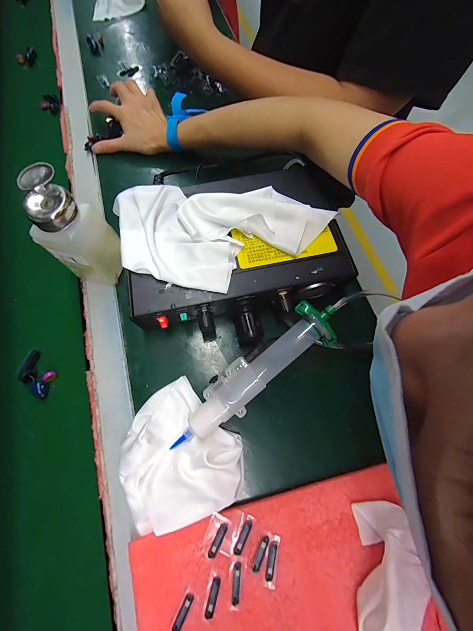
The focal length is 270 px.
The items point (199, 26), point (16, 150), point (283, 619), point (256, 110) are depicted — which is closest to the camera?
point (283, 619)

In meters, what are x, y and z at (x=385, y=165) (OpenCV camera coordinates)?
(0.118, -0.121, 0.212)

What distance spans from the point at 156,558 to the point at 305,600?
0.429ft

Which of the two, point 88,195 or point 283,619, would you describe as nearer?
point 283,619

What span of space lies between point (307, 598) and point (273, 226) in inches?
13.36

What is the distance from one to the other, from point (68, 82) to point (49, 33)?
6.33 inches

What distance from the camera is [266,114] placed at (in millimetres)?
280

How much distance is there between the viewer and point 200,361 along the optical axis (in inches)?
12.39

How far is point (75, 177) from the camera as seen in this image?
0.37 m

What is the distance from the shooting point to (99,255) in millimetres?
277

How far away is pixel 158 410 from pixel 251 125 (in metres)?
0.33

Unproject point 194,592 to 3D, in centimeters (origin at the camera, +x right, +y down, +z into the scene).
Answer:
(-3.7, 23.3, 25.2)

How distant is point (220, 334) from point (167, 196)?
0.560 ft

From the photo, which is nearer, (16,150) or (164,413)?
(164,413)

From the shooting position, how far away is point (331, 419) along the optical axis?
38.1 centimetres

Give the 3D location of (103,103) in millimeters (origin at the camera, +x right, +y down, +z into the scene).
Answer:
(-199, -318, 363)

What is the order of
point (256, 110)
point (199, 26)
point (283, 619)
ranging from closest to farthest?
point (283, 619)
point (256, 110)
point (199, 26)

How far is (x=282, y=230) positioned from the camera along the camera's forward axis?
0.944ft

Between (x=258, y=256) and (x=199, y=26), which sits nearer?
(x=258, y=256)

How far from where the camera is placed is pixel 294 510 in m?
0.27

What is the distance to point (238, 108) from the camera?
296 millimetres

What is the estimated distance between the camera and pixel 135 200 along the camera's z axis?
0.949ft

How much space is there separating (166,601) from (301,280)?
30.7 cm
